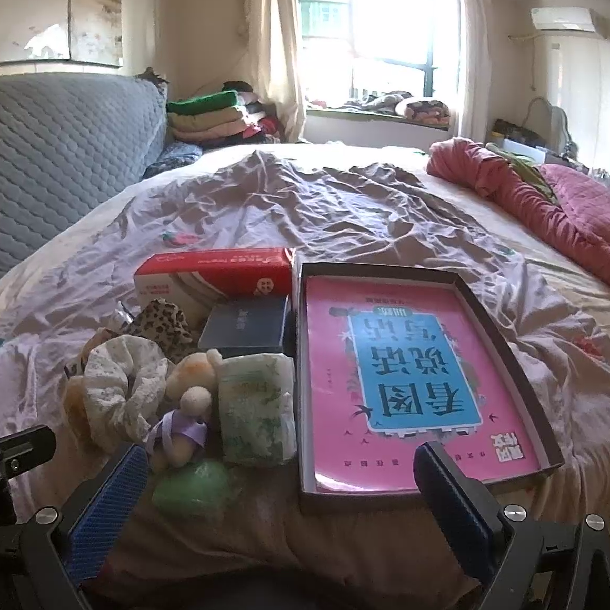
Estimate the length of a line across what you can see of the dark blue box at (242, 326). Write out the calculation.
Actual span ≈ 7.7 cm
Edges: (203, 329), (289, 324)
Span in pixels = sqrt((289 - 203)^2 + (329 - 324)^2) = 86 px
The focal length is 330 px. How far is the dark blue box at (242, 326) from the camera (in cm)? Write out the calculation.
Depth = focal length * actual span / span in pixels = 330 * 7.7 / 86 = 29.5 cm
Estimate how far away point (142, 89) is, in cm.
115.4
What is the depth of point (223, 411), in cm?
22.7
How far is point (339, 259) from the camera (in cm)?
46.3
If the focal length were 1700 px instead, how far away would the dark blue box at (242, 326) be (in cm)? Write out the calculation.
Depth = focal length * actual span / span in pixels = 1700 * 7.7 / 86 = 152.2 cm
